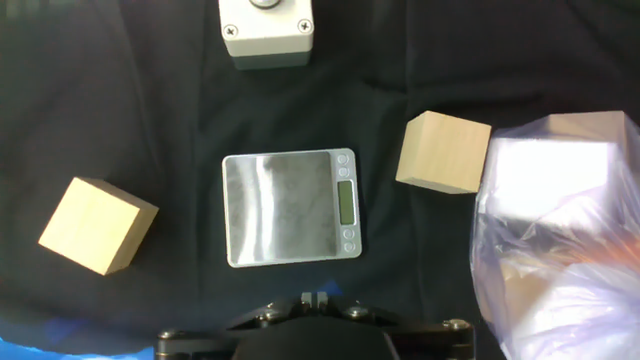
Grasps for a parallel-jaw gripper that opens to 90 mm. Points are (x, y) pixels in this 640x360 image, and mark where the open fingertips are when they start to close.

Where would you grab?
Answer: [[89, 176], [120, 274]]

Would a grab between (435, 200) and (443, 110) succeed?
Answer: Yes

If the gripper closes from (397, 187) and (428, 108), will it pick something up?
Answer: Yes

